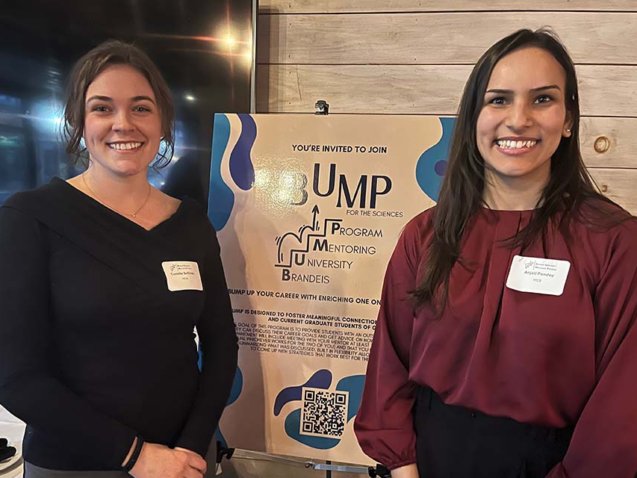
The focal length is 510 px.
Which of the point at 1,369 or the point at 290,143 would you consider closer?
the point at 1,369

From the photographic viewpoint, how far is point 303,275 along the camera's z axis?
1.61 meters

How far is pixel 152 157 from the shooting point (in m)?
1.22

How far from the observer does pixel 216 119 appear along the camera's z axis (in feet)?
5.47

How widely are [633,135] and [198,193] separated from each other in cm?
151

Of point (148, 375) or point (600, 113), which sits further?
point (600, 113)

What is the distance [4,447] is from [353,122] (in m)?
1.45

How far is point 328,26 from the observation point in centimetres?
184

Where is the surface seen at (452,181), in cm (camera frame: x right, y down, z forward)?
(28, -12, 107)

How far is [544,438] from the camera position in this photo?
0.94m

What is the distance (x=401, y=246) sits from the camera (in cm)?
112

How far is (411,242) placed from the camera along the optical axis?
111 centimetres

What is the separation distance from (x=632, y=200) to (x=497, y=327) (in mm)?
1137

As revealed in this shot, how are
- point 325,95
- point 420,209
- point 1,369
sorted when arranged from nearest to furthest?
point 1,369
point 420,209
point 325,95

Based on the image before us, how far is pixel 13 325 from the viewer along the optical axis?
98 cm

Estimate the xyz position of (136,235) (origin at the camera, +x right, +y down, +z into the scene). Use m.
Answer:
(-0.40, -0.01, 1.12)

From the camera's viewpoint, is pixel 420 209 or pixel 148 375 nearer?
pixel 148 375

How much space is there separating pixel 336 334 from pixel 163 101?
0.85 metres

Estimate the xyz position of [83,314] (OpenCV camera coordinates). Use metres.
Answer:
(-0.48, 0.15, 1.04)

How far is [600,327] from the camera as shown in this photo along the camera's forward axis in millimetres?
887

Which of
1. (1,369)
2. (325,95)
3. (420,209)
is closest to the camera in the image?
(1,369)

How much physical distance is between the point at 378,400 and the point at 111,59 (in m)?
0.96

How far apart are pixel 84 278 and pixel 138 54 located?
54 centimetres
